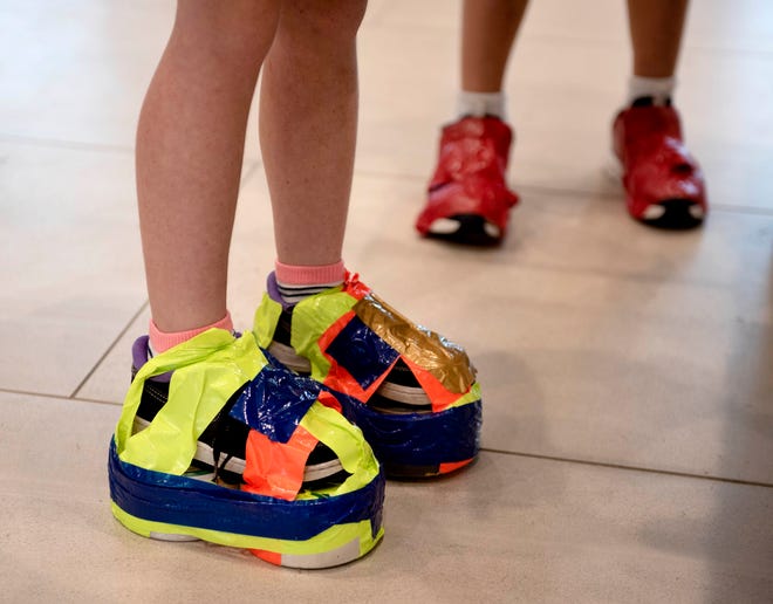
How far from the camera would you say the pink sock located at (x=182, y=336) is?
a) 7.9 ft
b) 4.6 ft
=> b
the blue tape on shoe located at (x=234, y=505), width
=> 0.1 ft.
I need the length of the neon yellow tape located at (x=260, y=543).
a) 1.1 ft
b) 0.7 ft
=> b
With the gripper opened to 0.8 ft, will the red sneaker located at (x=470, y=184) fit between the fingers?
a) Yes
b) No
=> a
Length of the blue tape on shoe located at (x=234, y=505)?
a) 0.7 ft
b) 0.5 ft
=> a
